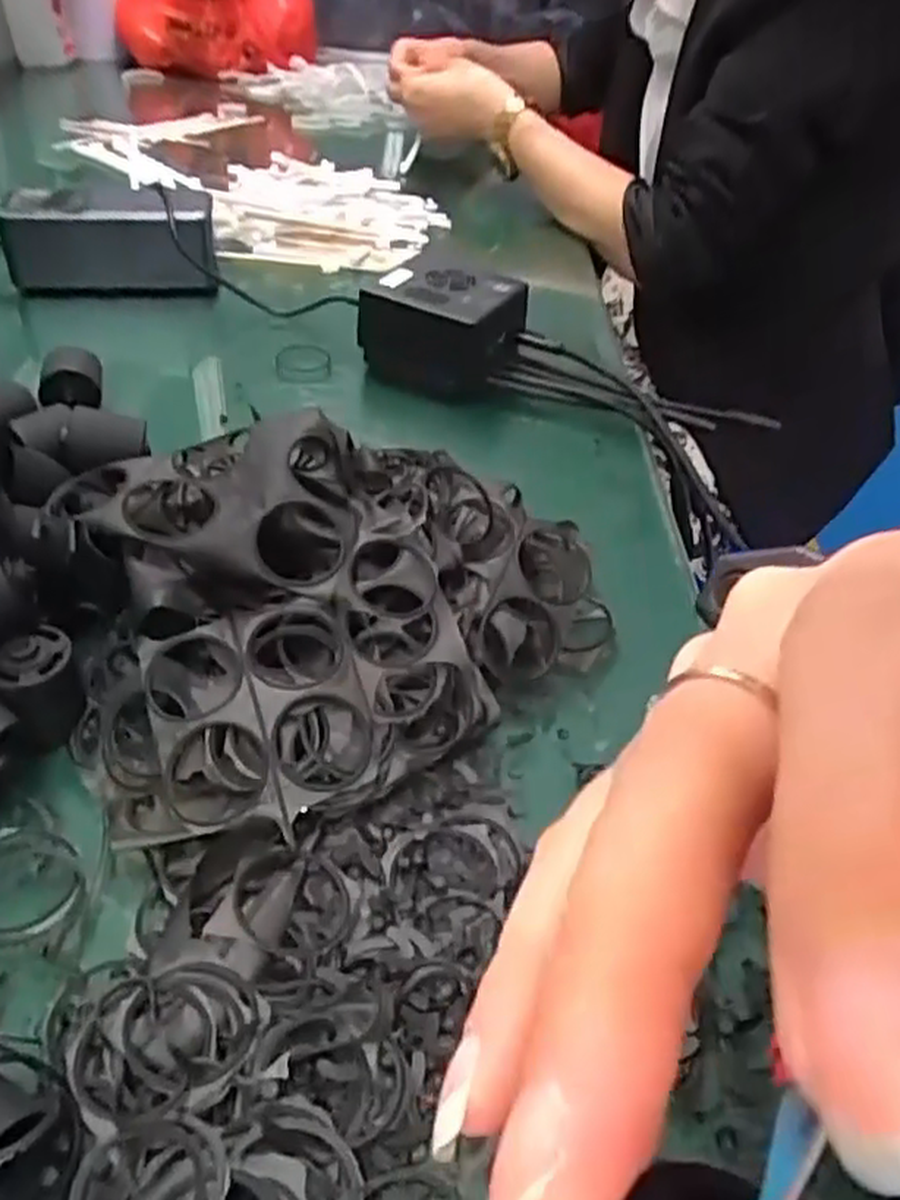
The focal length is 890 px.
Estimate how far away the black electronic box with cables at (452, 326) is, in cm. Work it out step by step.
Endpoints: (356, 328), (525, 328)
Physical span ≈ 9.9 cm
Apparent span = 525 − 356 = 169 px
Distance from the camera = focal length × physical span ÷ apparent span = 890 × 9.9 ÷ 169 = 52.1 cm
